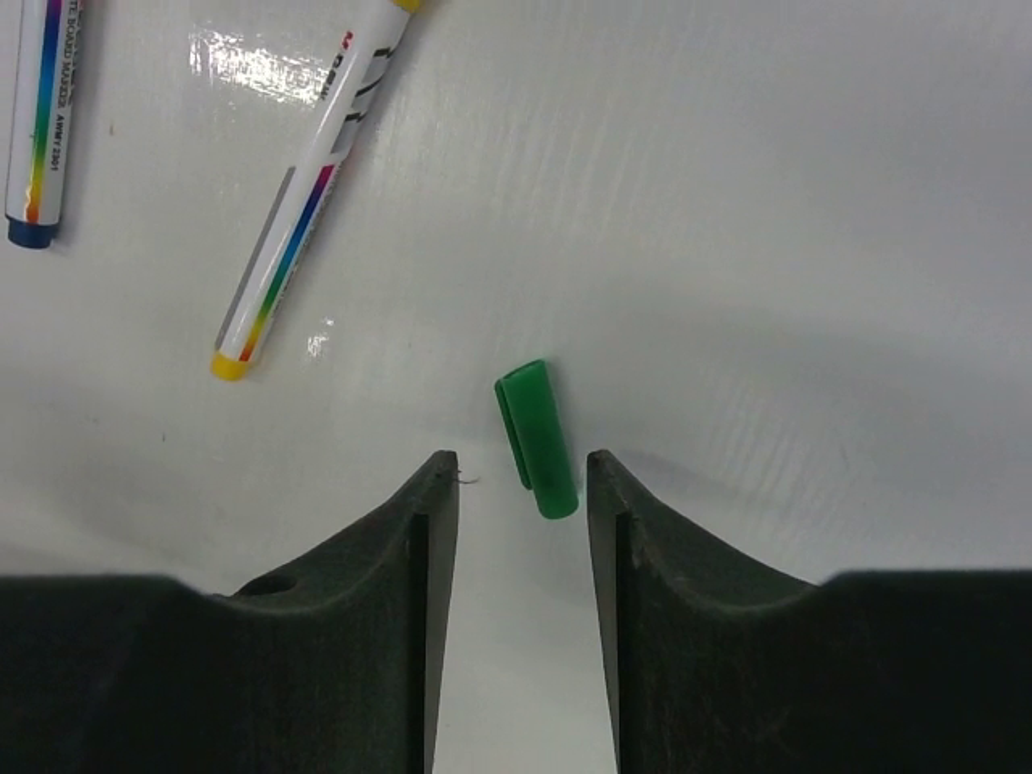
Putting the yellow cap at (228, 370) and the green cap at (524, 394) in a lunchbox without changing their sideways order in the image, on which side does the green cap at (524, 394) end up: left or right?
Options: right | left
right
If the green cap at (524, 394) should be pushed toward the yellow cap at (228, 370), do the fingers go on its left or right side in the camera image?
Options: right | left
right
